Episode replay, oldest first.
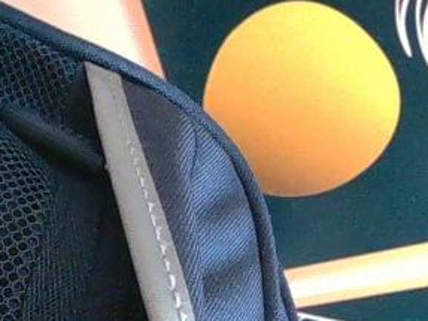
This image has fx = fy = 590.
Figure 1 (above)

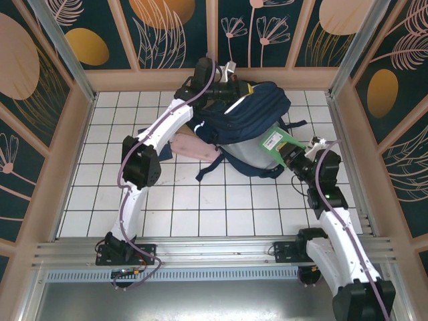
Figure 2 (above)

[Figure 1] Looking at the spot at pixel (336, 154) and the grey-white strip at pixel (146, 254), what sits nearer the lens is the grey-white strip at pixel (146, 254).
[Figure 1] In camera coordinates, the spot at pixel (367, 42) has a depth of 0.542 metres.
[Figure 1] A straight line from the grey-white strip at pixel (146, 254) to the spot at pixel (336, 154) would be 0.485 metres long.
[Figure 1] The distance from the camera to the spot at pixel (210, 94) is 0.588 metres.
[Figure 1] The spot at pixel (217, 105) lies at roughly 0.588 metres from the camera.
